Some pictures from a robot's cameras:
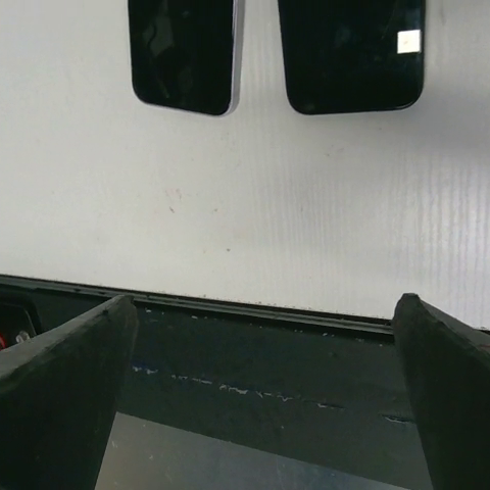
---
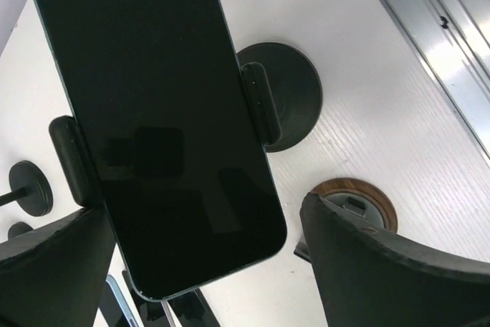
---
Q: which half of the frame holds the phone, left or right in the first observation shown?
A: right
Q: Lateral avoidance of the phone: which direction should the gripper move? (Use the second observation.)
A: right
